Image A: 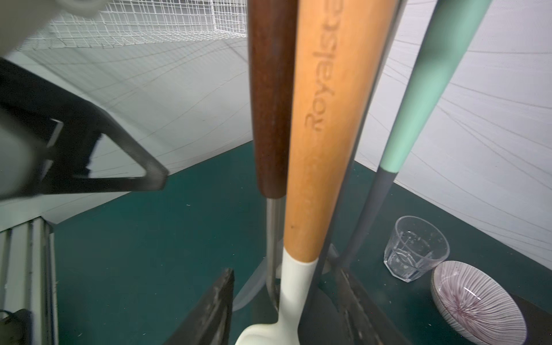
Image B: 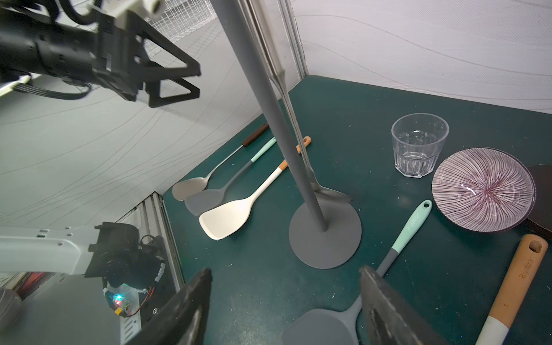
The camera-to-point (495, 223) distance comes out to 275 mm.
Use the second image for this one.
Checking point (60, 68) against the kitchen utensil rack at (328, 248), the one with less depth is point (60, 68).
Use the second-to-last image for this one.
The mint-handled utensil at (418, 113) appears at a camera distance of 94 mm.
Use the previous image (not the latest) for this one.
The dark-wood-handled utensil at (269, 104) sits 63 mm from the camera.
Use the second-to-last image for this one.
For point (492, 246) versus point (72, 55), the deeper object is point (492, 246).
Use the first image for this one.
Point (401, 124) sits 101 mm from the camera.
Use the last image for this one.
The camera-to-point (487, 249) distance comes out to 280 mm.
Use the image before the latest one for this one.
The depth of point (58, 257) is 367 mm.
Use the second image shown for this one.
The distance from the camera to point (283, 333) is 298 mm.
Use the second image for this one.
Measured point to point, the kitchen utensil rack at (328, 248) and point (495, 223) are 241 mm apart.
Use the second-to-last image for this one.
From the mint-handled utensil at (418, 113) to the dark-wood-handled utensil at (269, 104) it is 76 mm.
